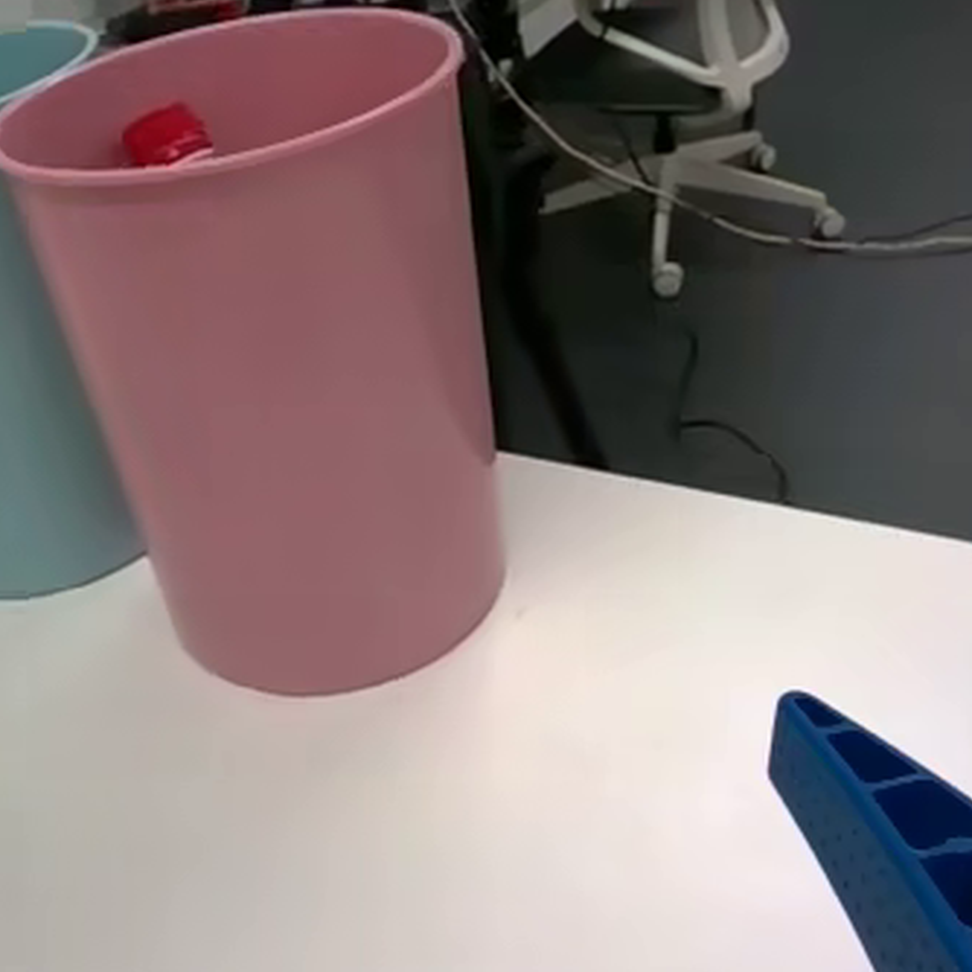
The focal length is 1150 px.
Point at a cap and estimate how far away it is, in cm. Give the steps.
Position in the image: (170, 132)
Edge pixels: (122, 147), (201, 128)
Apparent span = √((201 − 122)² + (147 − 128)²) = 81 px
True span ≈ 3.3 cm
Depth = focal length × true span / apparent span = 1150 × 3.3 / 81 = 46.9 cm
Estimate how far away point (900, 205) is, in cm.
248.6
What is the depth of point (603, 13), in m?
2.450
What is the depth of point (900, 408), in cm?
189.1
